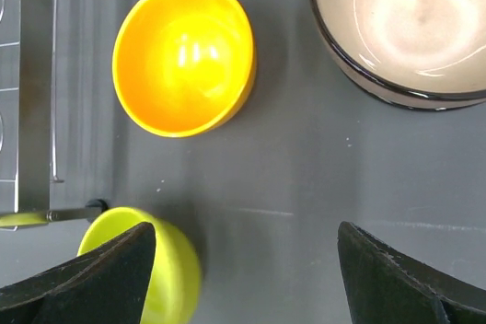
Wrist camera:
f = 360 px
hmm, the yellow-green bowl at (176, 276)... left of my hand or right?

left

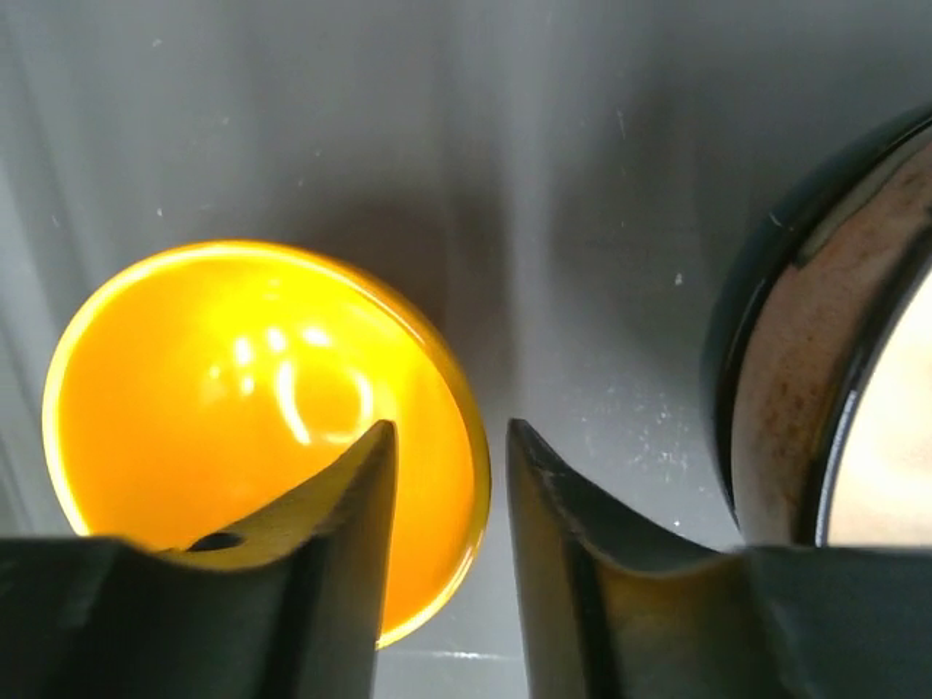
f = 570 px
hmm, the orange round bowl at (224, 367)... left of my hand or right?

left

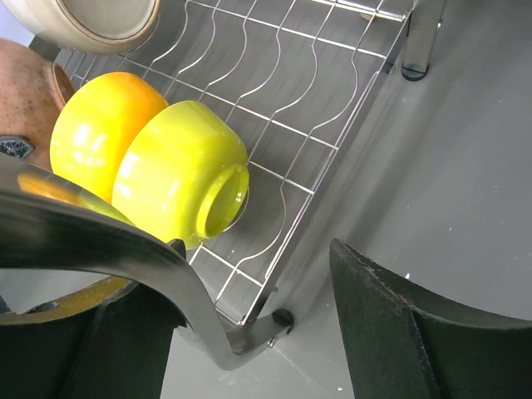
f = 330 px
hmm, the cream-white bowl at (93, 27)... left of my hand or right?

left

